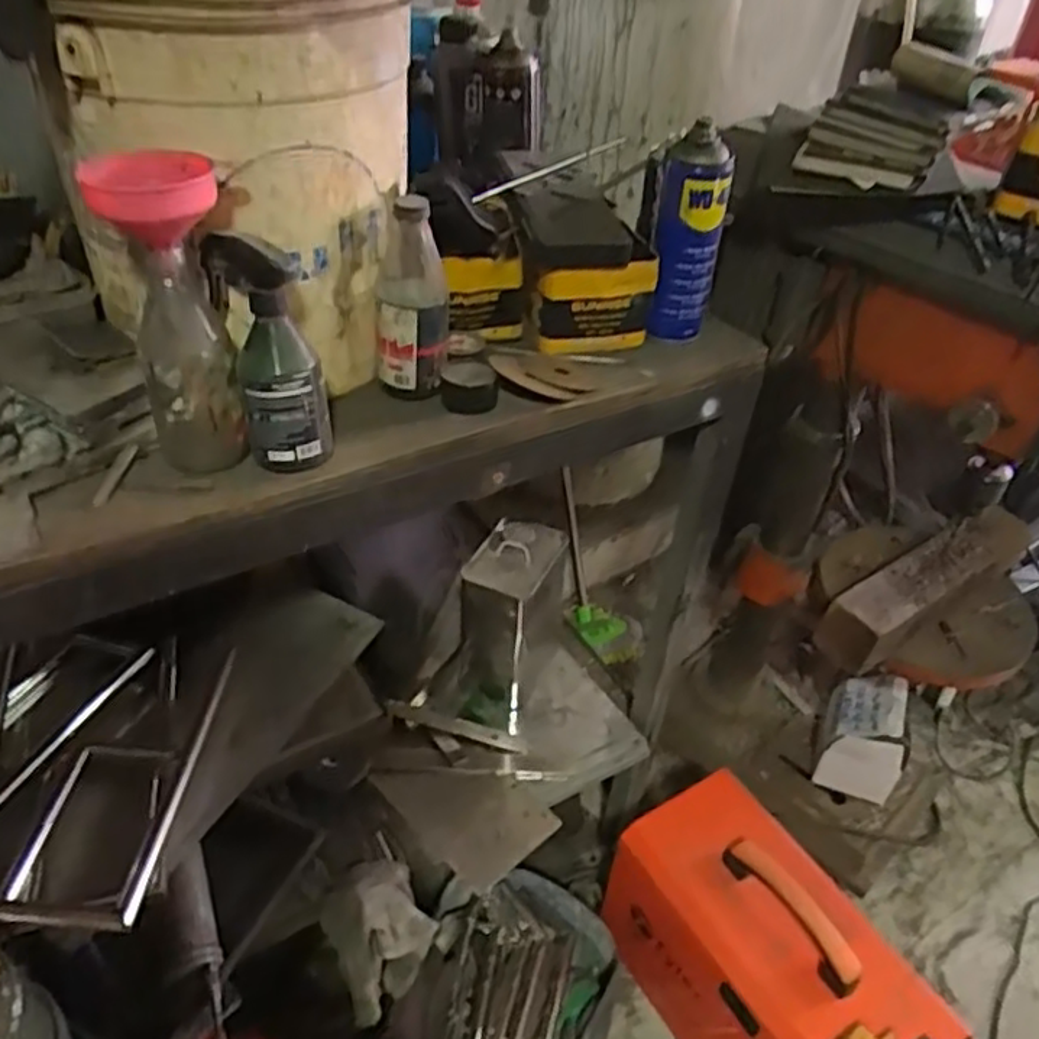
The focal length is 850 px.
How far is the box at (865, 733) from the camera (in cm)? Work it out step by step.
Edges: (879, 675), (879, 805)
Real span ≈ 23.0 cm
Span in pixels = 805 − 675 = 130 px
Depth = focal length × real span / span in pixels = 850 × 23.0 / 130 = 150.4 cm
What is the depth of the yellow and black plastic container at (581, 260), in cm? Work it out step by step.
Edges: (575, 167), (575, 354)
Real span ≈ 19.0 cm
Span in pixels = 354 − 167 = 187 px
Depth = focal length × real span / span in pixels = 850 × 19.0 / 187 = 86.4 cm
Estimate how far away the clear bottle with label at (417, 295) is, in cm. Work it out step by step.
Edges: (413, 194), (412, 398)
Real span ≈ 17.2 cm
Span in pixels = √((413 − 412)² + (398 − 194)²) = 204 px
Depth = focal length × real span / span in pixels = 850 × 17.2 / 204 = 71.7 cm
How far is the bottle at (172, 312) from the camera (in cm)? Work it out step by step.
Edges: (135, 151), (235, 465)
Real span ≈ 23.5 cm
Span in pixels = √((235 − 135)² + (465 − 151)²) = 330 px
Depth = focal length × real span / span in pixels = 850 × 23.5 / 330 = 60.5 cm
